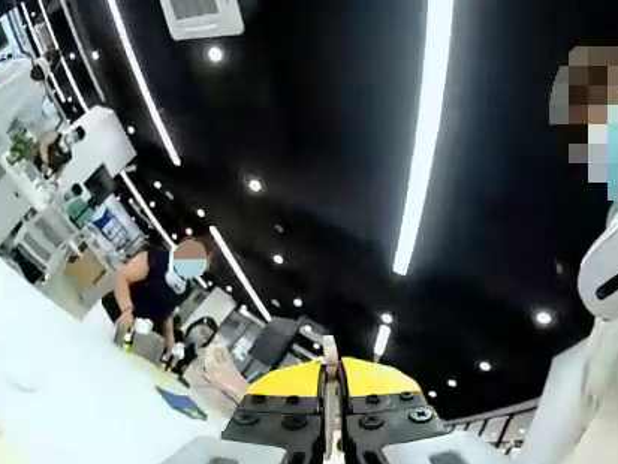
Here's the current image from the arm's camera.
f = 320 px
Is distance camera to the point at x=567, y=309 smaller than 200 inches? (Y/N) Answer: Y
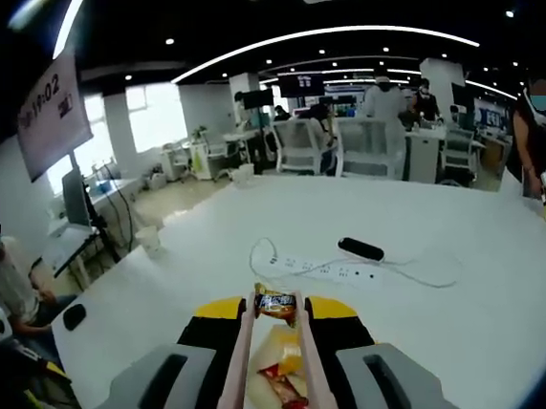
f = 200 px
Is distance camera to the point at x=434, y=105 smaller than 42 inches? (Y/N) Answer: N
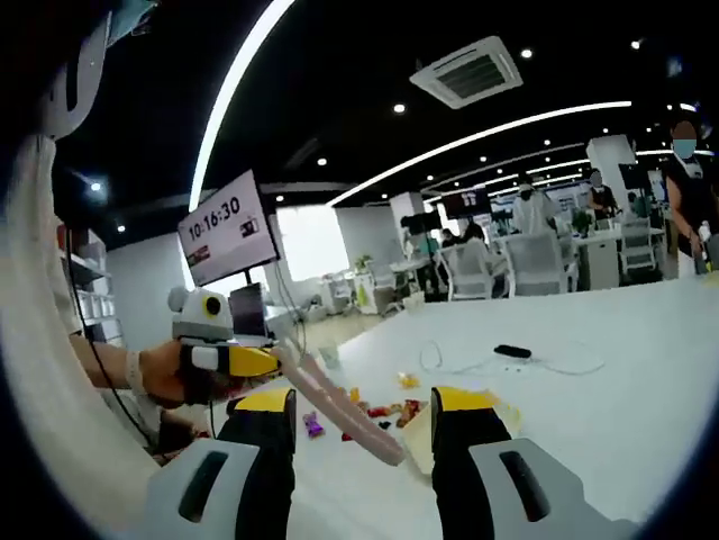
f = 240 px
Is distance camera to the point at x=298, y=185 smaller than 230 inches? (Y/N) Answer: Y
